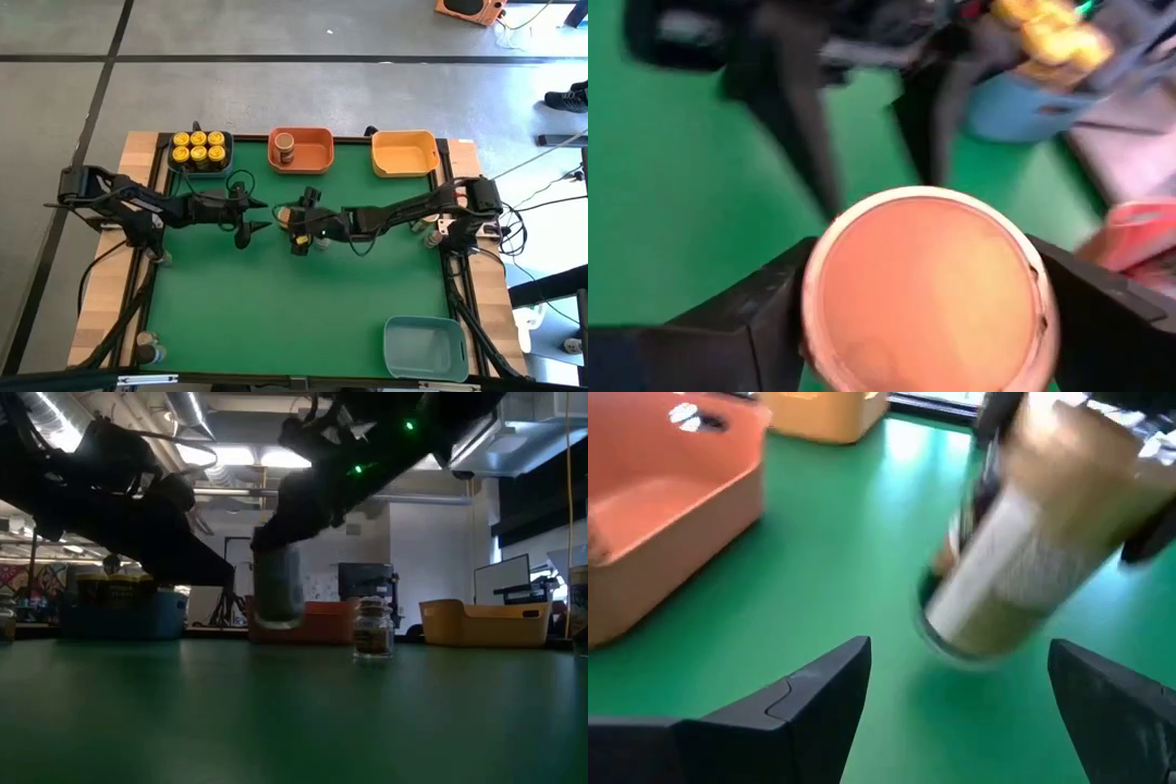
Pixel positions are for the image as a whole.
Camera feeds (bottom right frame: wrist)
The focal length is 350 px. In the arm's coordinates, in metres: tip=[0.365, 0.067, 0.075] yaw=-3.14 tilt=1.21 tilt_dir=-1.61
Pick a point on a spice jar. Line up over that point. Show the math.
Spice jar: at (1023, 555)
Spot straight below the gripper: (932, 768)
Offset right in the picture ≈ 0.016 m
Offset up in the picture ≈ 0.018 m
Picture right, in the arm's axes = (cos(yaw), sin(yaw)) = (cos(-3.14), sin(-3.14)) = (-1.000, -0.002)
Picture up, in the arm's axes = (-sin(yaw), cos(yaw)) = (0.002, -1.000)
Move = offset right × picture right + offset up × picture up = 0.016 × (-1.000, -0.002) + 0.018 × (0.002, -1.000) = (-0.016, -0.018) m
Goal = tip + move = (0.365, 0.067) + (-0.016, -0.018) = (0.349, 0.049) m
Length of the move = √((-0.016)² + (-0.018)²) = 0.024 m
Lined up to begin with (within 0.02 m)? 0.024 ≥ 0.02, so no
